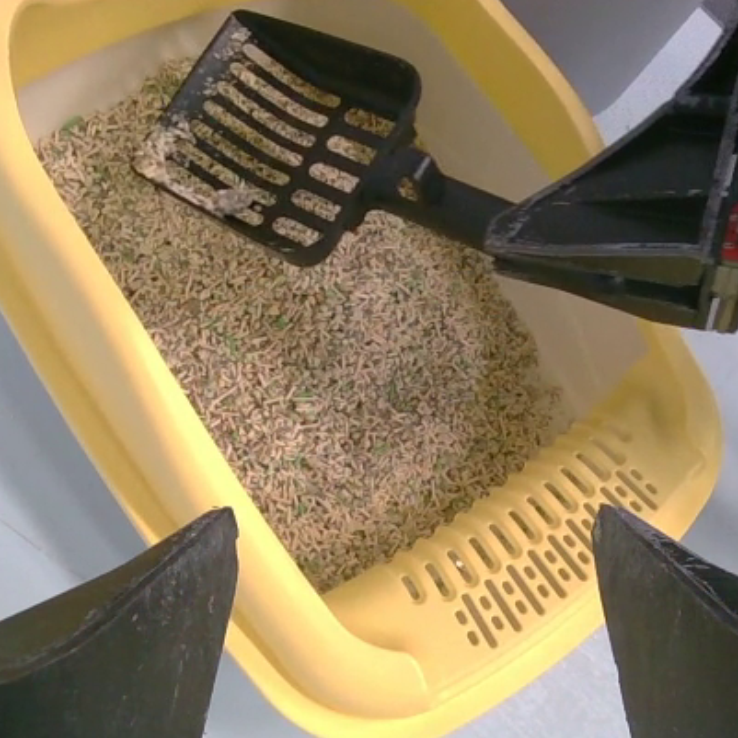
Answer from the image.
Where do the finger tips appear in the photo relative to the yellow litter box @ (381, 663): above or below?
above
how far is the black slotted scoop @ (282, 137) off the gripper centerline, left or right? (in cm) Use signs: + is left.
5.9
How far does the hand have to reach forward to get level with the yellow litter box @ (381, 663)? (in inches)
1.1
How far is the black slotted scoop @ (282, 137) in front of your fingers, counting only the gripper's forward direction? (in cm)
22.0
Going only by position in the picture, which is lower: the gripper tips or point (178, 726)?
point (178, 726)
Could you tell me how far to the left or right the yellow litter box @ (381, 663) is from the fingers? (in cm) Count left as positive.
1.4
